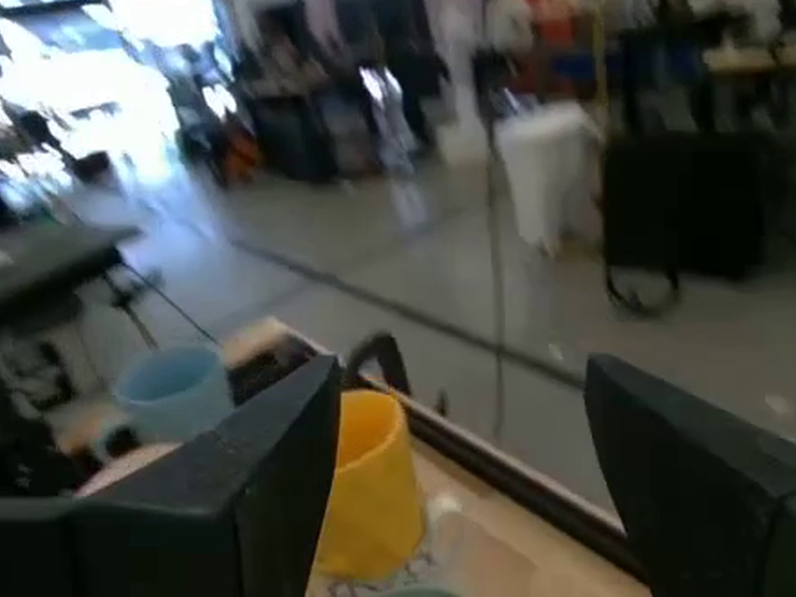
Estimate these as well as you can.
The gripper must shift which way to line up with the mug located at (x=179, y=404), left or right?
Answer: To bring the tool in line with the mug located at (x=179, y=404), nudge it left.
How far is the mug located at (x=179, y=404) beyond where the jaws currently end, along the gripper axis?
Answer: The gripper's remaining advance to be level with the mug located at (x=179, y=404) is 300 mm.
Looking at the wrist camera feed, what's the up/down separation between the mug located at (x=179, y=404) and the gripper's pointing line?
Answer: The up/down offset of the mug located at (x=179, y=404) from the tool axis, in the end effector's frame, is 198 mm down.
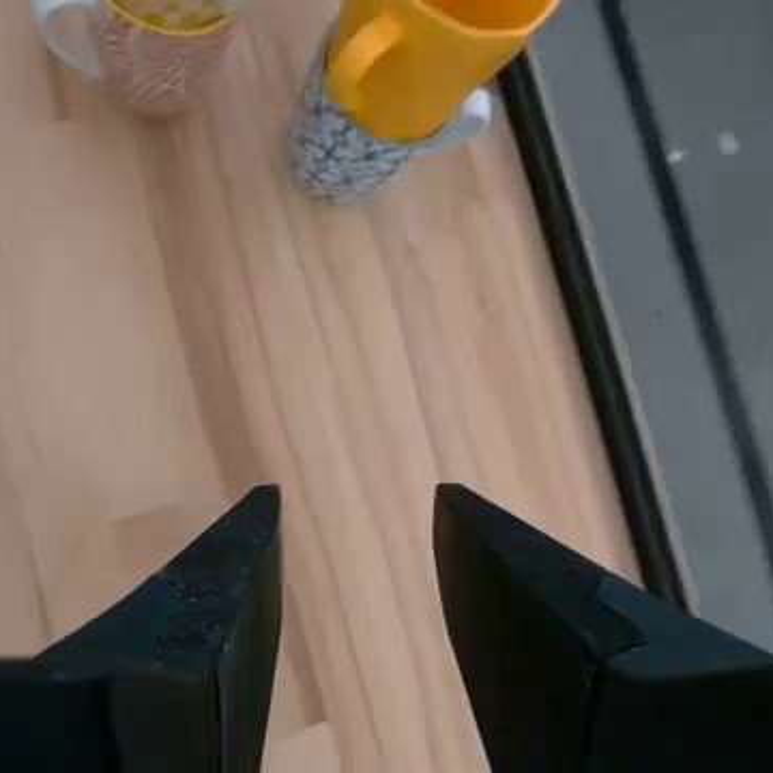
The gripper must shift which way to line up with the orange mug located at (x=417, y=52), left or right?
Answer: To bring the tool in line with the orange mug located at (x=417, y=52), nudge it right.
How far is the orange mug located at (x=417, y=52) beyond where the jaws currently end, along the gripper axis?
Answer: The gripper's remaining advance to be level with the orange mug located at (x=417, y=52) is 245 mm.
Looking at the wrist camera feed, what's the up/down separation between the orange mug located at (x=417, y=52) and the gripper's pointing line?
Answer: The up/down offset of the orange mug located at (x=417, y=52) from the tool axis, in the end effector's frame, is 89 mm up.
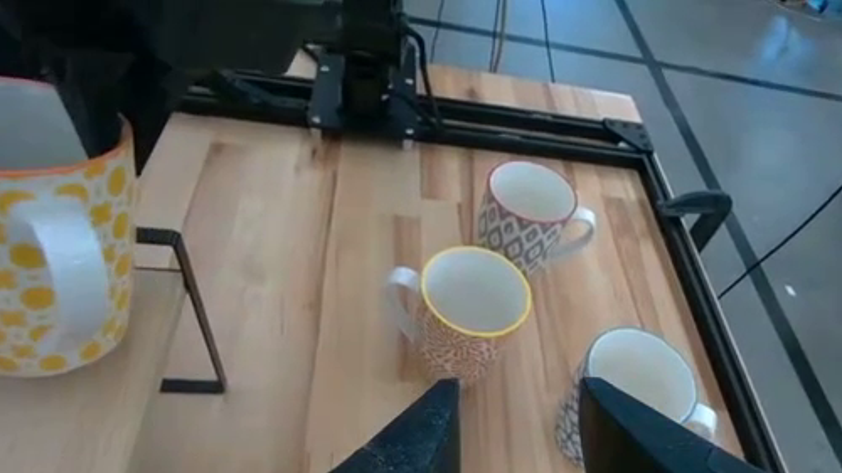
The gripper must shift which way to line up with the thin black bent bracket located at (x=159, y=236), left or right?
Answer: To bring the tool in line with the thin black bent bracket located at (x=159, y=236), nudge it left.
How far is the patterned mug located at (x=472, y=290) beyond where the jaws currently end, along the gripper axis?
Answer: The gripper's remaining advance to be level with the patterned mug located at (x=472, y=290) is 323 mm.
